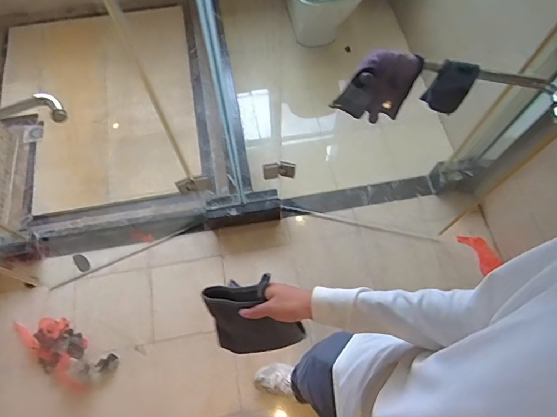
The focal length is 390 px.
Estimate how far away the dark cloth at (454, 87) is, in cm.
91.0
